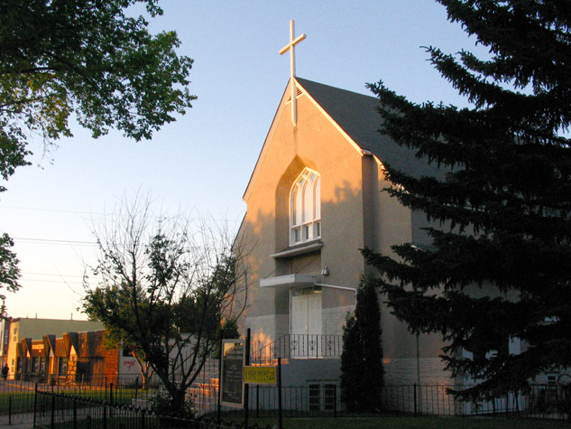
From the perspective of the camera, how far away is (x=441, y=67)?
33.3 ft

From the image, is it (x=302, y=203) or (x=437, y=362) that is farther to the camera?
(x=302, y=203)

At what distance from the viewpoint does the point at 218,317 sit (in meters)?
14.6

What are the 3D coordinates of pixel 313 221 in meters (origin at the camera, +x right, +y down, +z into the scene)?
(0.99, 0.25, 22.05)

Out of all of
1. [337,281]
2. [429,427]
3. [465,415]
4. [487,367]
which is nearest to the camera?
[487,367]

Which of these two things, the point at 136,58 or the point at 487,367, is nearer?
the point at 487,367

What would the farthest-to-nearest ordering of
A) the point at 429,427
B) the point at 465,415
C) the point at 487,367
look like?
the point at 465,415 > the point at 429,427 > the point at 487,367

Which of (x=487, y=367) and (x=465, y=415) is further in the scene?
(x=465, y=415)

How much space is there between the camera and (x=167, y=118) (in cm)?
1499

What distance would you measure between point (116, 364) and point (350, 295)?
90.6 feet

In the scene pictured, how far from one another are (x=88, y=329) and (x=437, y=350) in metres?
63.0

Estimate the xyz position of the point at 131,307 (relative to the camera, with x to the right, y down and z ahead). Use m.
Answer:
(-3.63, 2.19, 14.73)

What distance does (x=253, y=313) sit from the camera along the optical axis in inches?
938

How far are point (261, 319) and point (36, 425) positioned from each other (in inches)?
365

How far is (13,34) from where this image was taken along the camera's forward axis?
1227 centimetres

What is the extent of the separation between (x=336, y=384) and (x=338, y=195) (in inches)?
234

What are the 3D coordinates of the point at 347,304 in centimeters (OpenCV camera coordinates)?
(192, 278, 1928)

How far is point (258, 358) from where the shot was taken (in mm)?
21141

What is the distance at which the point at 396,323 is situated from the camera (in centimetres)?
1778

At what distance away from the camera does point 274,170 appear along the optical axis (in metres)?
23.5

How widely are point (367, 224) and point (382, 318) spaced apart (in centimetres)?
290

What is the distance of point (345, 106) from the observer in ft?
75.3

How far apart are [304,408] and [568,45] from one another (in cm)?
1265
